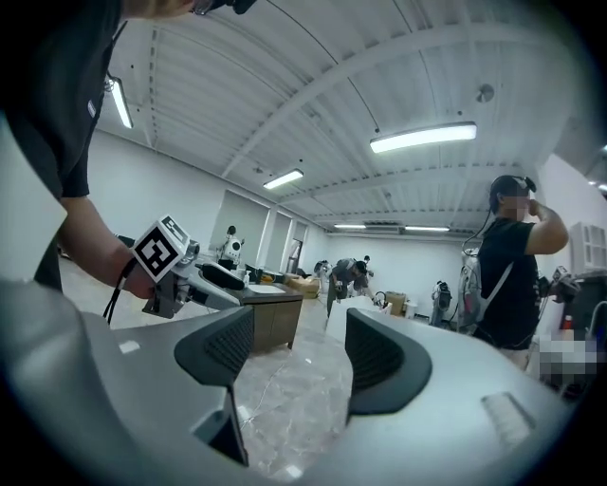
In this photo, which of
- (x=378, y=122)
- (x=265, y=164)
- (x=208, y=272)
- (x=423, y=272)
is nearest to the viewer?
(x=208, y=272)

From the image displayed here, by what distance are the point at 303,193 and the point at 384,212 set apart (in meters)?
2.320

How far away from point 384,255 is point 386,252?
0.482 feet

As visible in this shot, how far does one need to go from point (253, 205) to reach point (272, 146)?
7.380 ft

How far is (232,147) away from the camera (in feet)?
7.613

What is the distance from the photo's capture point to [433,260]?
3.406 metres

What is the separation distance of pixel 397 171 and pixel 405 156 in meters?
0.384

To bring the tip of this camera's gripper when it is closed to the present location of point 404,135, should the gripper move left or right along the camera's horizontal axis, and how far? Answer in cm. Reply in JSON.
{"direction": "right", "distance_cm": 104.1}

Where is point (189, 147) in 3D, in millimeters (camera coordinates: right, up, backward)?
(-2447, 1977, -2349)

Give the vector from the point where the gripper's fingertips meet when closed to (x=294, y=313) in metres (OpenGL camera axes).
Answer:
(-0.072, -0.824, -1.445)

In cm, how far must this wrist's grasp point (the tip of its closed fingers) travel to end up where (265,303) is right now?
134.5

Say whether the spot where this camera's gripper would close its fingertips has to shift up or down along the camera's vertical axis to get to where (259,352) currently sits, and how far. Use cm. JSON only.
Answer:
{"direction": "down", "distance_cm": 123.8}

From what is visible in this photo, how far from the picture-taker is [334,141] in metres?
1.838

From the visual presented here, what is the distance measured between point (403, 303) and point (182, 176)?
6941 millimetres

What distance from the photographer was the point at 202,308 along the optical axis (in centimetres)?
191.1

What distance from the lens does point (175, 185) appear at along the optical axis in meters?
2.591

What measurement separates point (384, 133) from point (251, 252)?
4175mm

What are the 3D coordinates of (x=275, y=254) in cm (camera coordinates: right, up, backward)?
(-85.0, -55.0, -465.8)

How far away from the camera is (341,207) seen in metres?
4.156

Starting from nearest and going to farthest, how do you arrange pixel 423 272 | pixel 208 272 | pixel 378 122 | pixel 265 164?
pixel 208 272
pixel 378 122
pixel 265 164
pixel 423 272

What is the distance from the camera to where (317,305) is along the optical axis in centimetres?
365.4

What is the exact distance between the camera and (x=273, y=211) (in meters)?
4.512

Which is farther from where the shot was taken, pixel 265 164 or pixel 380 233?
pixel 380 233

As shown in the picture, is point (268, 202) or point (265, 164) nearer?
point (265, 164)

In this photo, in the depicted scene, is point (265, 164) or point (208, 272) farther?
point (265, 164)

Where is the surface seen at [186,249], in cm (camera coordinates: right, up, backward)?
(-18.2, -1.8, -19.2)

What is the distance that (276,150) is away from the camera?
2.284 metres
